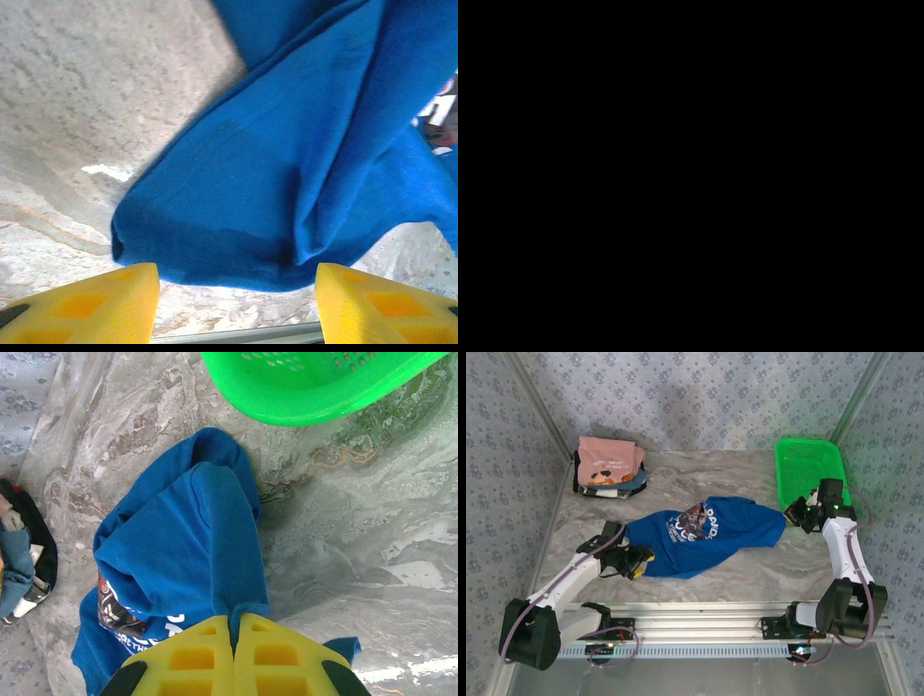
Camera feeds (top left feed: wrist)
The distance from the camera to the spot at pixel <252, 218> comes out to 172 millimetres.
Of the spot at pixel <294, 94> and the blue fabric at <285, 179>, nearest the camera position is the spot at pixel <294, 94>.
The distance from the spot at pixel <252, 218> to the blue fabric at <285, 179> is 31 millimetres.
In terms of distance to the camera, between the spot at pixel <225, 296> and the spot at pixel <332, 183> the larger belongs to the spot at pixel <225, 296>.
